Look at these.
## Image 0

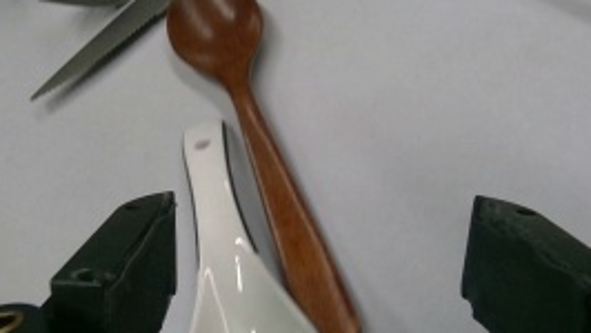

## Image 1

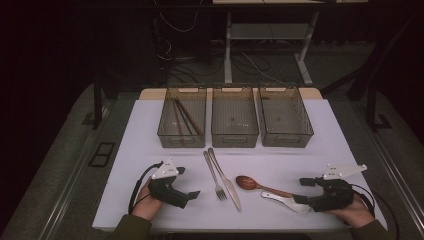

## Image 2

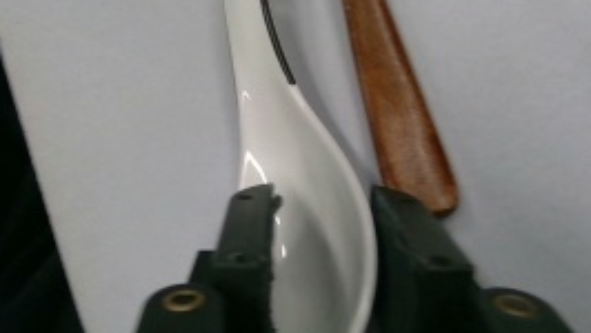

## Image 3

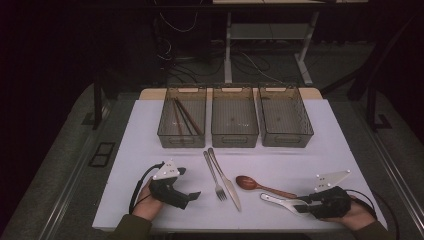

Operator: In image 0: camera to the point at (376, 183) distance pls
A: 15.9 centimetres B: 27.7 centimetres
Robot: A
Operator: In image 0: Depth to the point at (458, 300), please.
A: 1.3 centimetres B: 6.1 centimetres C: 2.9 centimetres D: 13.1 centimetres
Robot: D
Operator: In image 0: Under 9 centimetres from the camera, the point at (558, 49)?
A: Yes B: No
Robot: B
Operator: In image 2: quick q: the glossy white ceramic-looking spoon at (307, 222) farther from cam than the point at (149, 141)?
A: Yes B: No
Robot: B
